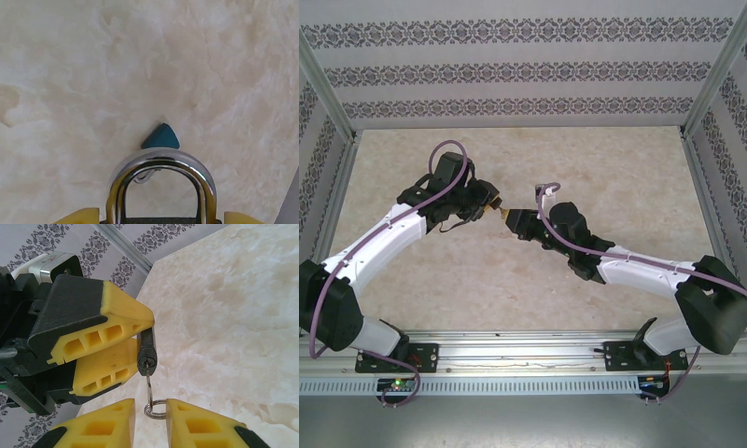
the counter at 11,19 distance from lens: 23.6 cm
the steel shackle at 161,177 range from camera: 39.2 cm
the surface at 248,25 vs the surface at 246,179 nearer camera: the surface at 248,25
